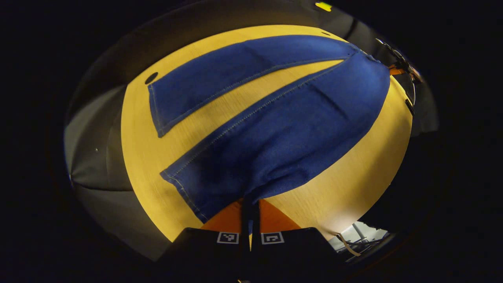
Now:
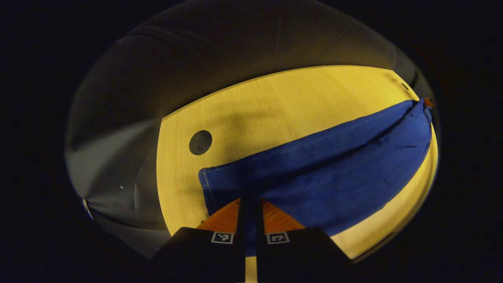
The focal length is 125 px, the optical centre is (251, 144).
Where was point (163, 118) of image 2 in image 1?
[128, 83]
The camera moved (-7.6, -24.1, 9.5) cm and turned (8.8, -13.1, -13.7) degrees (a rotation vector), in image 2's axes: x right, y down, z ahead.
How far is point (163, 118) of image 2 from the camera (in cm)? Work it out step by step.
Match in image 1: (128, 83)
Lens distortion: too large to triangulate
Depth ~ 29.4 cm
